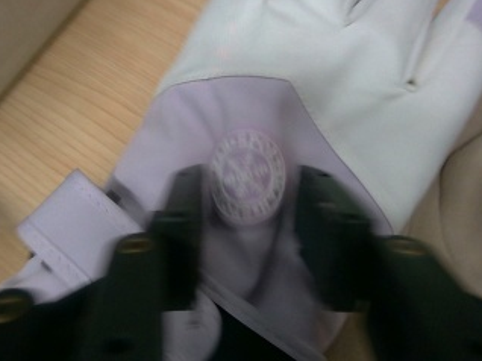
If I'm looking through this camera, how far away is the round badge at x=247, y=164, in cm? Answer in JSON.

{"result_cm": 11.9}

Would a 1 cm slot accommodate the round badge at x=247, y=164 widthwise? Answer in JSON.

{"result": false}

